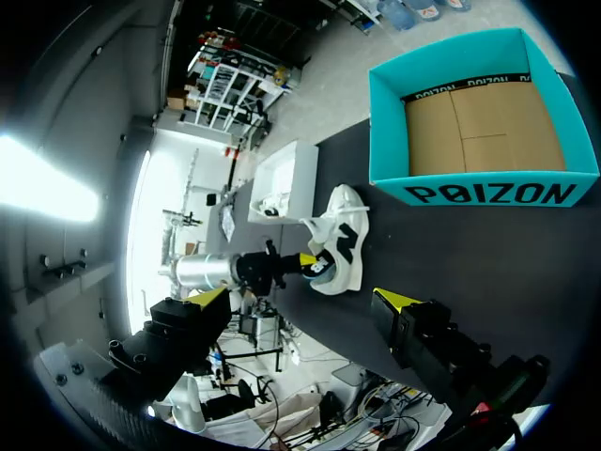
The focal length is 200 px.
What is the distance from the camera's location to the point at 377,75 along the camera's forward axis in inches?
13.37

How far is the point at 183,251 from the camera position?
404.7 cm

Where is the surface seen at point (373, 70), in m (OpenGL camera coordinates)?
(0.157, 0.334, -0.327)

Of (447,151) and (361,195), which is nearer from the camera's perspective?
(447,151)

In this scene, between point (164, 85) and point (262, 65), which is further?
point (164, 85)

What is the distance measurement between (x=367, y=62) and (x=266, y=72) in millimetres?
1790

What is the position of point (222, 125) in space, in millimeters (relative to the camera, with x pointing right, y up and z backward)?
(-2160, 2592, -4611)

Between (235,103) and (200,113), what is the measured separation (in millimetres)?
1285

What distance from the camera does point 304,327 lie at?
626 mm

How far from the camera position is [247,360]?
2.73 metres

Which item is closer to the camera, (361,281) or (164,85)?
(361,281)

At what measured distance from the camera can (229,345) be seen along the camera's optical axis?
266.5cm

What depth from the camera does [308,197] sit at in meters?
0.69

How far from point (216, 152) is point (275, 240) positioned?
4775 millimetres

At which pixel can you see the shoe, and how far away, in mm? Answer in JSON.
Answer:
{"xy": [340, 240], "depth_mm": 458}

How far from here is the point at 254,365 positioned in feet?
8.48

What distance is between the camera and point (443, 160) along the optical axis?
0.33 m

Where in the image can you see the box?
[488,193]

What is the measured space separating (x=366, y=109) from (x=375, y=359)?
1861 millimetres
